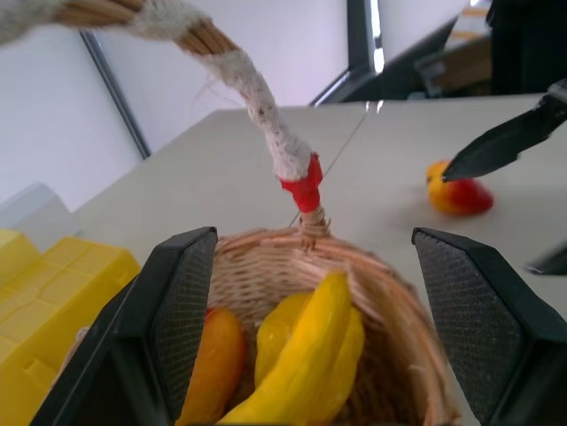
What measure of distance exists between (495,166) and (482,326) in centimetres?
17.4

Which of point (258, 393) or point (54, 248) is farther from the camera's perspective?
point (54, 248)

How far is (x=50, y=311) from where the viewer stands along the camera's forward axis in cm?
26.2

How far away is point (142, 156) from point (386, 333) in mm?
823

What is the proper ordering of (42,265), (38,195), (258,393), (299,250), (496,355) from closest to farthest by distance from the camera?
(496,355)
(258,393)
(299,250)
(42,265)
(38,195)

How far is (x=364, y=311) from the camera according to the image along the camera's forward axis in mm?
218

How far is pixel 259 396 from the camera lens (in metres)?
0.174

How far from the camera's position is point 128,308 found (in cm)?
6.3

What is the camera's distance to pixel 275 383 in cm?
17.7

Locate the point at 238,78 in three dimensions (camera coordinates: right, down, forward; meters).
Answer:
(-0.018, -0.054, 0.139)

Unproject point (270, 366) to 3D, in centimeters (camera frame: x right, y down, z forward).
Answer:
(-0.8, 9.1, 21.0)

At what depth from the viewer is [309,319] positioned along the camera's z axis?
0.652ft

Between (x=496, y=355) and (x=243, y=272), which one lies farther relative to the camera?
(x=243, y=272)

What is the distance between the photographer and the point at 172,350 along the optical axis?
6.8 centimetres

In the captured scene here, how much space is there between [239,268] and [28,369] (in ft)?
0.536

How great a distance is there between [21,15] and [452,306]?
0.391 feet

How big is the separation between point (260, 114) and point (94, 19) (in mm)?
74

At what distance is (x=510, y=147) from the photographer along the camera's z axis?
20.5cm

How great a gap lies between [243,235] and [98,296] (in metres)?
0.143

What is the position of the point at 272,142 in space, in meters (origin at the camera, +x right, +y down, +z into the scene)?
(-0.005, -0.035, 0.168)

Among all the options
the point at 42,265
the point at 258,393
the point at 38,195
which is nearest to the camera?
the point at 258,393

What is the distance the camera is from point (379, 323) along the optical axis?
209 mm

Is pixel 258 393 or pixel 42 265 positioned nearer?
pixel 258 393
